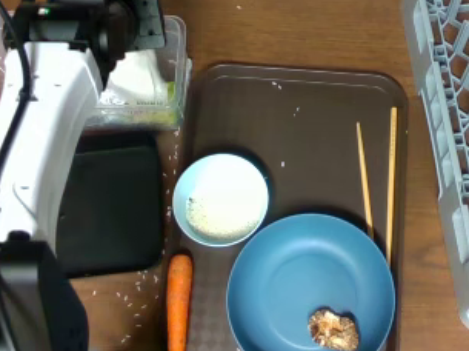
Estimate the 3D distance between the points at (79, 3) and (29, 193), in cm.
21.5
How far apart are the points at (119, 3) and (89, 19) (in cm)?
12.6
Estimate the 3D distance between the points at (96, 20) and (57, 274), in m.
0.215
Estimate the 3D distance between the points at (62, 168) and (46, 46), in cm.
10.0
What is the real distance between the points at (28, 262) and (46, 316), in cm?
3.8
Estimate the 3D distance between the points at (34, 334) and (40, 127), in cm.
14.5
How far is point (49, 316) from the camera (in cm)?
44.0
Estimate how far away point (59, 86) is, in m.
0.521
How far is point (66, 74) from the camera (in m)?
0.529
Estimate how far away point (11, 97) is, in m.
0.514
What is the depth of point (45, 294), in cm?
43.2
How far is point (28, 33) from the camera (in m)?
0.554
